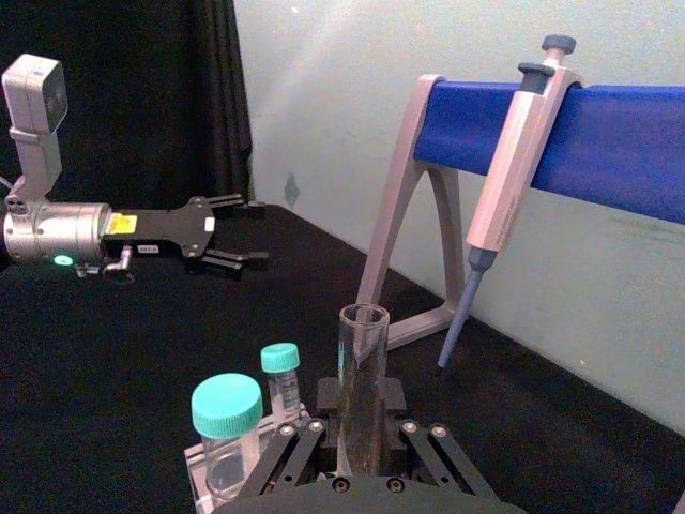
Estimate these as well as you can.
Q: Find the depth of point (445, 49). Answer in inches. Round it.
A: 19
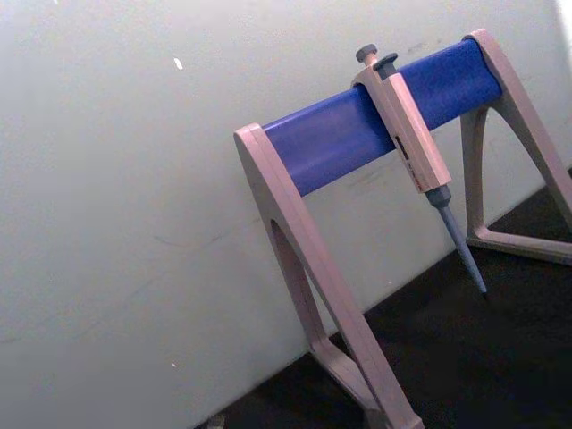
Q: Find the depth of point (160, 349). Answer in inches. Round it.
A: 15
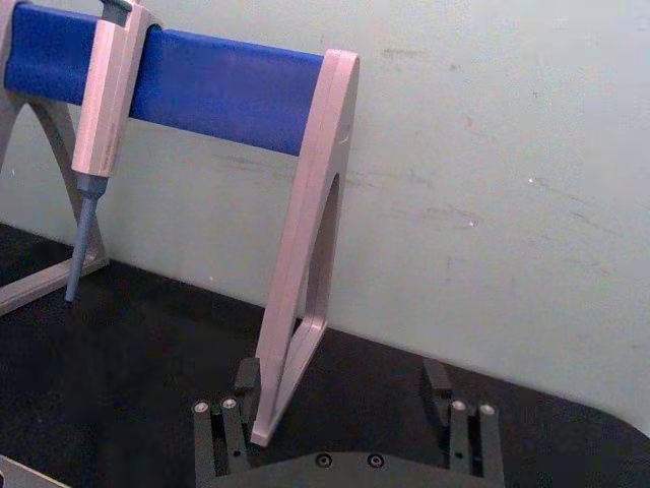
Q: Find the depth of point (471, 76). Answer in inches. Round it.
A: 13
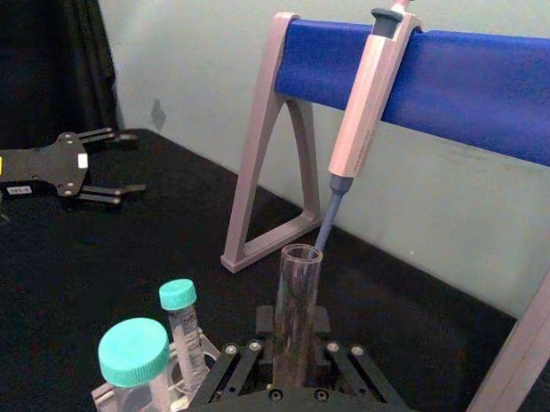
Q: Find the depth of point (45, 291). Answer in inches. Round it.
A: 15
